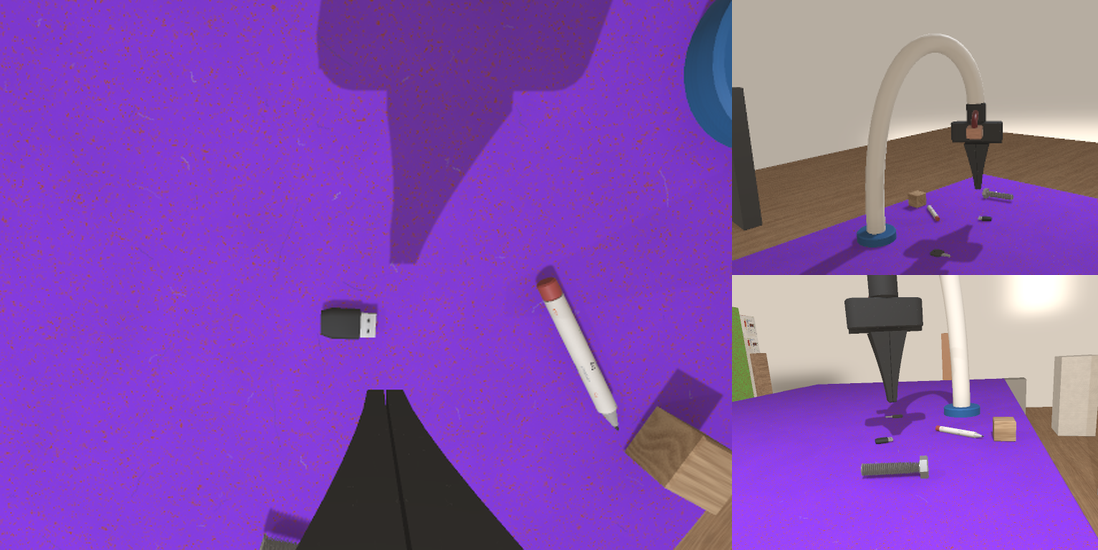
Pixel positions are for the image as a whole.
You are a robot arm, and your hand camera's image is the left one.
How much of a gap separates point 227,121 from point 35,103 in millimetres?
100

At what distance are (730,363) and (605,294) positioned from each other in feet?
0.30

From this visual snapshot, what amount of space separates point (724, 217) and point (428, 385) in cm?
19.6

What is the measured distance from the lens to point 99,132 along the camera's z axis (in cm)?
20.6

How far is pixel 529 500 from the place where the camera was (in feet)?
0.79

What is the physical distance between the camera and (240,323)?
0.22 meters

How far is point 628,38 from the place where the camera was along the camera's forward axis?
202 millimetres

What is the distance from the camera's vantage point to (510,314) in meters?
0.22

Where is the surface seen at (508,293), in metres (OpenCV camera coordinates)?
(0.083, 0.011, 0.220)

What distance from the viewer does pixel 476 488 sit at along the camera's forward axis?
238mm

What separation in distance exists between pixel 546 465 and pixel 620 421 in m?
0.05

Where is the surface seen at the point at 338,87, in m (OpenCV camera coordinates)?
(-0.014, -0.100, 0.204)

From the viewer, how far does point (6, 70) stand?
20.1cm

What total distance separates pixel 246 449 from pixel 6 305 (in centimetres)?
16.0

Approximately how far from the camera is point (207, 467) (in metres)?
0.23

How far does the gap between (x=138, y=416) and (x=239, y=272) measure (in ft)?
0.36

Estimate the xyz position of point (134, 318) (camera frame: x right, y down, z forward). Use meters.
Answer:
(-0.134, 0.026, 0.220)

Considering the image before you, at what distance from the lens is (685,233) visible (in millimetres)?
217
